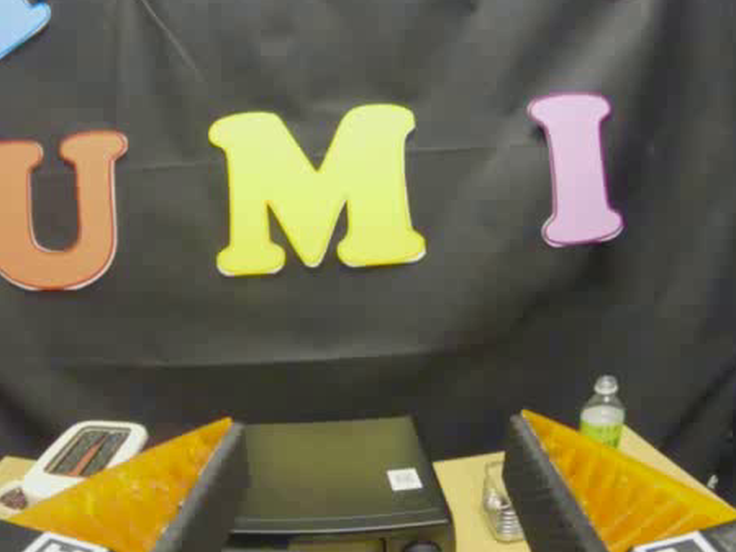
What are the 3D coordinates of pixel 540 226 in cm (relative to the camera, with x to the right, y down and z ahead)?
(30.9, -9.7, 91.1)

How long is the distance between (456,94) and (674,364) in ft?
2.576

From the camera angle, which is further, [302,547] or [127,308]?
[127,308]

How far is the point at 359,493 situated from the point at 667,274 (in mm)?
813

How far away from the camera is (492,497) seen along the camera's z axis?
2.145 feet

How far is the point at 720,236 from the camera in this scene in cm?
93.3

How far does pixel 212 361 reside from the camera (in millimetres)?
870

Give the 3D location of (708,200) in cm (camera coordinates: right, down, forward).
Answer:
(71.4, -16.1, 92.8)

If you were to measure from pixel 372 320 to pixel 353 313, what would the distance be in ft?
0.119

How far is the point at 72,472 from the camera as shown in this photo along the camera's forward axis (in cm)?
52.5

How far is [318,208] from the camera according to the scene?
2.874ft

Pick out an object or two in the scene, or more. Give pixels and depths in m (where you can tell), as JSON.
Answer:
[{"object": "small clear glass", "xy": [502, 508]}, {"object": "black toaster oven", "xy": [336, 518], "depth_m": 0.442}, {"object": "green label", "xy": [602, 413], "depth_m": 0.642}, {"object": "white tray", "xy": [86, 449], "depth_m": 0.585}]

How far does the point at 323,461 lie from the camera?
1.802 feet

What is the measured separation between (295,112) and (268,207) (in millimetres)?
192

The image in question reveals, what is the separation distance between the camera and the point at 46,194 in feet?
2.581

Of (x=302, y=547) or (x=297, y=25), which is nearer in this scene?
(x=302, y=547)

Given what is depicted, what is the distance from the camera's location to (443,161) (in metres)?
0.894
